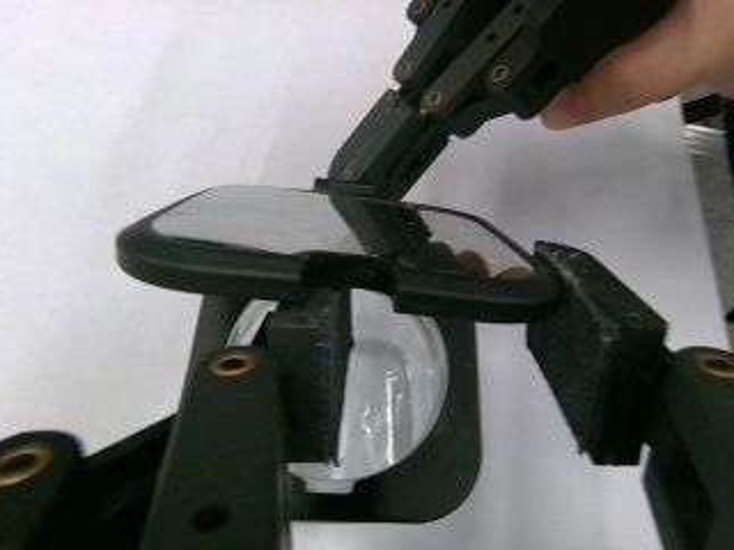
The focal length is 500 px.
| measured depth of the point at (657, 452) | 0.072 meters |
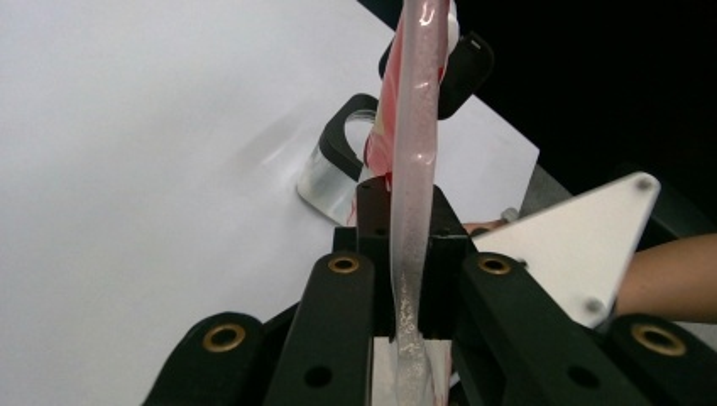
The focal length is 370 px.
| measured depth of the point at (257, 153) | 0.328 meters |
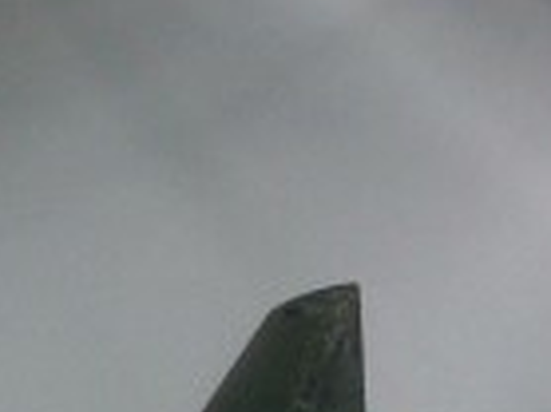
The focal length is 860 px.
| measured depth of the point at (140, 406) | 0.222 meters |
